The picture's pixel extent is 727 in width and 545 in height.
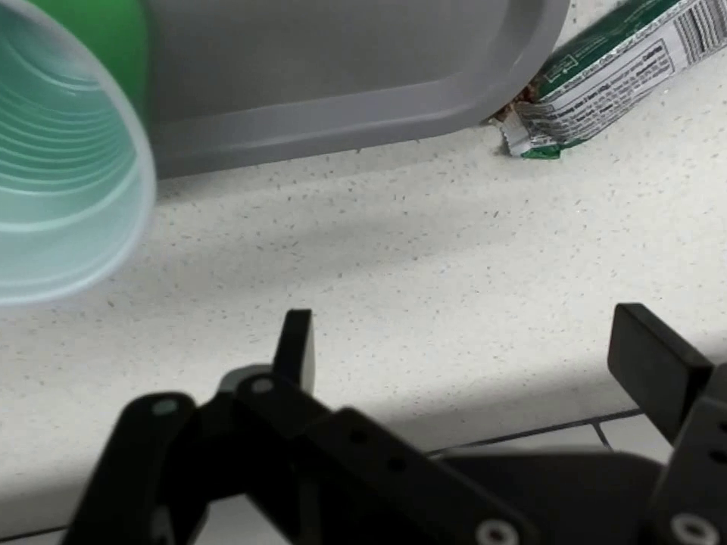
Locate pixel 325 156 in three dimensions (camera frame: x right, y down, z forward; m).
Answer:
(-0.019, -0.059, 0.277)

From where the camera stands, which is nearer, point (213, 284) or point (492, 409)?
point (213, 284)

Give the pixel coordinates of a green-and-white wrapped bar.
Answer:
(626, 76)

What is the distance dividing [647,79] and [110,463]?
257 millimetres

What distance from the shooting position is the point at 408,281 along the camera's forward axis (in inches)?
13.37

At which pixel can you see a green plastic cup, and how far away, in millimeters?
(21,144), 197 millimeters

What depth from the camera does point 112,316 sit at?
325mm

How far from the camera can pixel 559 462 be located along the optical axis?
0.092 metres

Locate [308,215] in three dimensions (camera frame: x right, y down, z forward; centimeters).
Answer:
(-3.0, -3.1, 29.8)

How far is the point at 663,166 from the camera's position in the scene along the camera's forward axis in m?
0.311

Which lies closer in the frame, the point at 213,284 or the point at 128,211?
the point at 128,211

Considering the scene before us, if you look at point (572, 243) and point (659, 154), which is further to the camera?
point (572, 243)

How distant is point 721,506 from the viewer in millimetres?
73

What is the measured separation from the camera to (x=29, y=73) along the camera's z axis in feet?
0.717

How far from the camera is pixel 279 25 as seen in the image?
231 mm

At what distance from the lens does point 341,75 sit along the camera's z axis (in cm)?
24.8

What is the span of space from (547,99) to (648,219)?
0.430 ft

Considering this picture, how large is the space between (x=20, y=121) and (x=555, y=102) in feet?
0.722

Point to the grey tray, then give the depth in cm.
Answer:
(354,69), 24.8 cm

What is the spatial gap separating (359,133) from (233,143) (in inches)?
2.26
